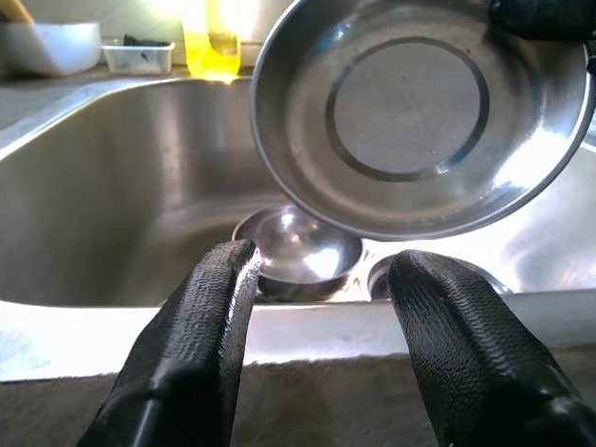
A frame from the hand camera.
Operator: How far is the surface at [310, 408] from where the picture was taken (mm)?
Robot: I'd estimate 112 mm.
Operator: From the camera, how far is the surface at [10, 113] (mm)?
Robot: It's about 332 mm away.
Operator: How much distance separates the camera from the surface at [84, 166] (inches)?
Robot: Looks like 13.8 in.
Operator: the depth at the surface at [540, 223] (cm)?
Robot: 36.3 cm from the camera.
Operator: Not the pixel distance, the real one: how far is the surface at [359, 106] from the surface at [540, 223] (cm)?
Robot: The distance is about 24.3 cm.
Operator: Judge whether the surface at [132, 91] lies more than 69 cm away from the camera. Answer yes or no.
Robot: No
